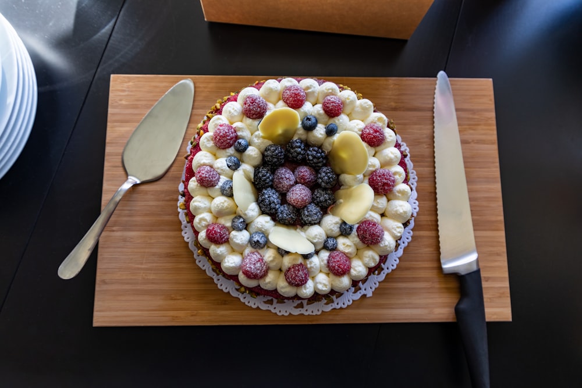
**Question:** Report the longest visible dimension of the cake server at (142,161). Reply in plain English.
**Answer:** The longest visible dimension of the cake server at (142,161) is 0.257m.

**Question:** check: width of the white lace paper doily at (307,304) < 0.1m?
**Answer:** no

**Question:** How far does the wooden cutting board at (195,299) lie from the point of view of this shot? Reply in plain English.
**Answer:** The camera's distance to the wooden cutting board at (195,299) comes out to 0.577m.

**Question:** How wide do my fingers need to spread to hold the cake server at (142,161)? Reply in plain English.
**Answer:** The breadth of the cake server at (142,161) is about 0.051m.

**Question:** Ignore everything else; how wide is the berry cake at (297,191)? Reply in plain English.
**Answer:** The true width of the berry cake at (297,191) is 0.225m.

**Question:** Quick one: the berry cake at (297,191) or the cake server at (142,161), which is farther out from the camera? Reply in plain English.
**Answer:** Looking at the cake server at (142,161) and the berry cake at (297,191), the one further back is the cake server.

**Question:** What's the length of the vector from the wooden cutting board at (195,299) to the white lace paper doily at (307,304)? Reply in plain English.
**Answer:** Between the wooden cutting board at (195,299) and the white lace paper doily at (307,304), the distance is 0.120m.

